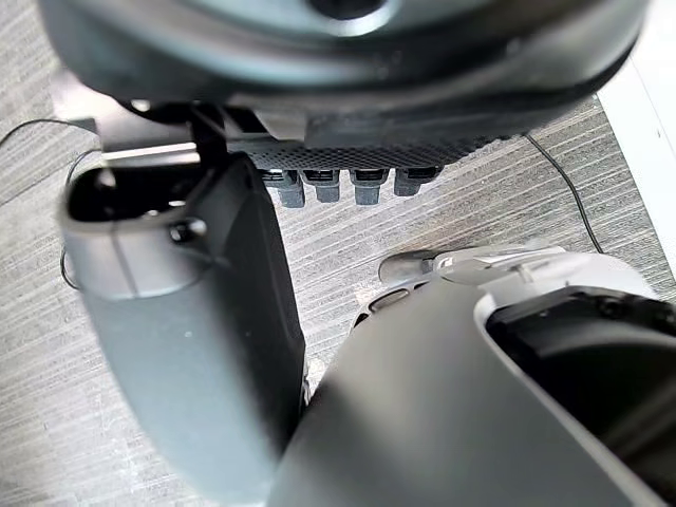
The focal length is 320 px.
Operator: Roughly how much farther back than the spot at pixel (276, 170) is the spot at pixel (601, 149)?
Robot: 0.426 meters.
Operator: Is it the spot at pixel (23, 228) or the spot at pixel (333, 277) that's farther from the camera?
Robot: The spot at pixel (23, 228).
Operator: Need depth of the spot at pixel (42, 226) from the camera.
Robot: 0.763 meters.
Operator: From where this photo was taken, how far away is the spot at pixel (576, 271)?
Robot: 0.154 meters.
